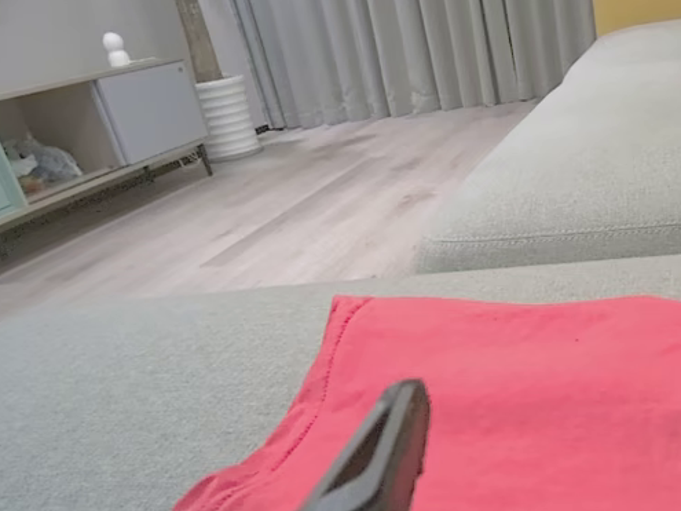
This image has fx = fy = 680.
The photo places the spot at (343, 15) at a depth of 4.02 m.
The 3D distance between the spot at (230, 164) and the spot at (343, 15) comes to 1.12 m.
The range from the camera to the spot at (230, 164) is 3.56 m.
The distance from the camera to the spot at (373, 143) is 3.34 m.
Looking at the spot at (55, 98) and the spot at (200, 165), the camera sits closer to the spot at (55, 98).
